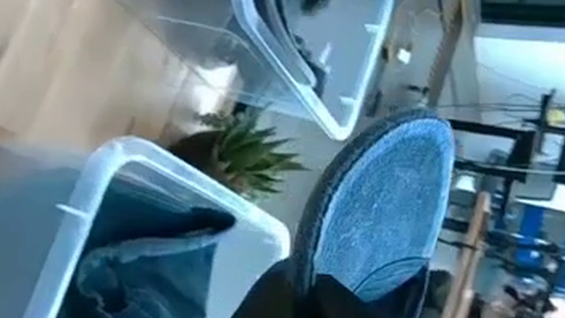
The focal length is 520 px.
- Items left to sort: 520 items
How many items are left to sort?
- 520 items
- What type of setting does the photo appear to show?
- An indoor room or workspace
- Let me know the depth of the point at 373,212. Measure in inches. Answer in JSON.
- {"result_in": 5.4}
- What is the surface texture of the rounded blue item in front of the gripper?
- Soft and fabric-like
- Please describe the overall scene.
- A rounded blue fabric item with a dark edge is in the foreground, beside translucent plastic bins, one of which holds dark blue fabric. A green plant with pointed leaves is visible between the bins, and a cluttered area with dark equipment and blue items lies to the right. The view is tilted and somewhat blurred.
